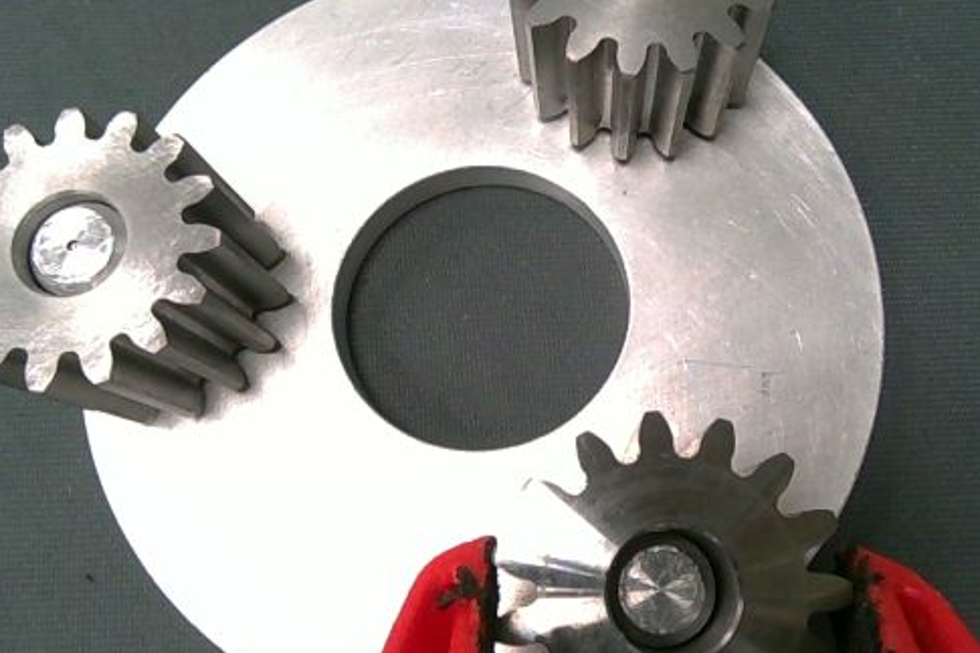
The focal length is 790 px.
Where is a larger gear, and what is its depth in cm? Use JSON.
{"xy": [669, 609], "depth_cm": 8.4}
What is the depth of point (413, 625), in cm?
8.2
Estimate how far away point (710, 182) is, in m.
0.138
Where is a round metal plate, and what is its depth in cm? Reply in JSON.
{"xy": [283, 514], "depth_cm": 12.5}
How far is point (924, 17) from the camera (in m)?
0.154
